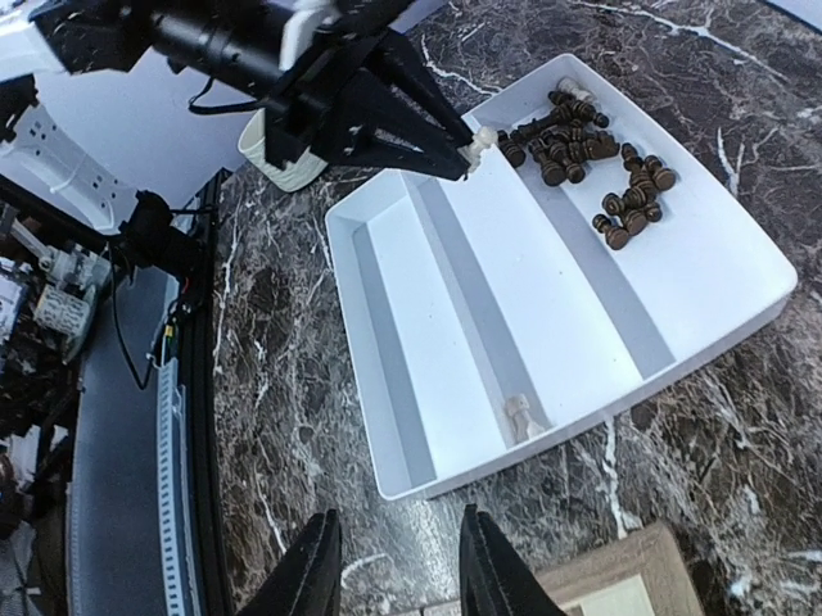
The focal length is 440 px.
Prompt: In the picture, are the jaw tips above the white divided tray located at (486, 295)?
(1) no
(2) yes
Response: 1

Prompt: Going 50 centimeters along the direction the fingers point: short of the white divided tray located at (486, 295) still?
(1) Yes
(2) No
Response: 2

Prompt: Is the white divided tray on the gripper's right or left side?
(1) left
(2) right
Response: 2

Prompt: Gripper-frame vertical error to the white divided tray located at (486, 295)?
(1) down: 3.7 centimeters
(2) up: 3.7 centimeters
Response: 1

